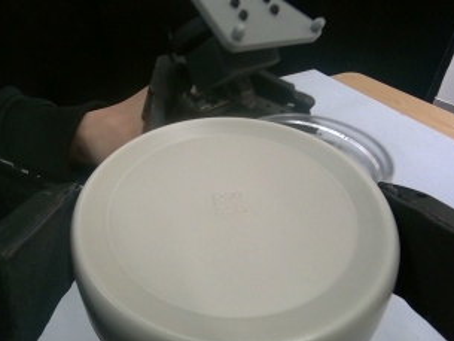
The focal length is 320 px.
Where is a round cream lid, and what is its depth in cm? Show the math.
Position in the image: (231, 230)
Opposite edges: (72, 237), (398, 237)
Span in the image = 398 − 72 = 326 px
Physical span ≈ 7.4 cm
Distance = focal length × physical span / span in the image = 320 × 7.4 / 326 = 7.3 cm
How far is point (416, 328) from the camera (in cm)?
22.9
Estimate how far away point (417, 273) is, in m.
0.07
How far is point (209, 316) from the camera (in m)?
0.06
